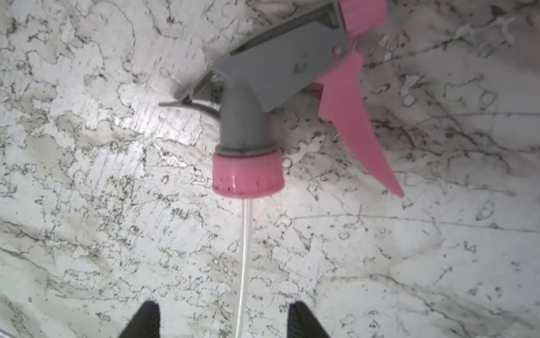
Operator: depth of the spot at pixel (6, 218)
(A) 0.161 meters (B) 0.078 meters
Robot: (A)
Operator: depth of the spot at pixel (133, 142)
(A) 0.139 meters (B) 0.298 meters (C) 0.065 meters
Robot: (A)
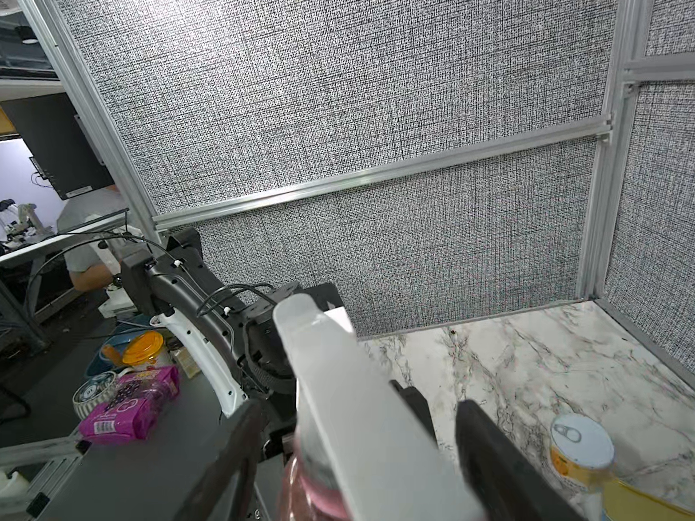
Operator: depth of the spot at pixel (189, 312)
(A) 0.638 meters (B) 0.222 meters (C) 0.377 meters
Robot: (C)
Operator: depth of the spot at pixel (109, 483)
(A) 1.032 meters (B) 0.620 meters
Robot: (B)
